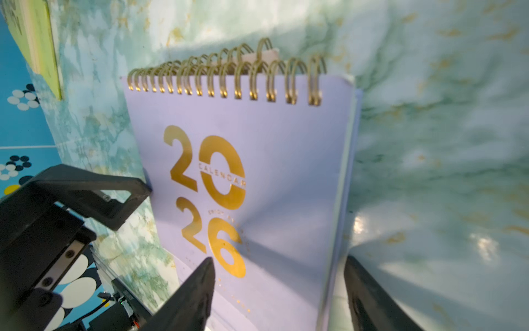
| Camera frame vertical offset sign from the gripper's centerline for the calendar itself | Up. |
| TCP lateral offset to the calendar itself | Left: 0.6 in. |
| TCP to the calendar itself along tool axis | 0.7 in. |
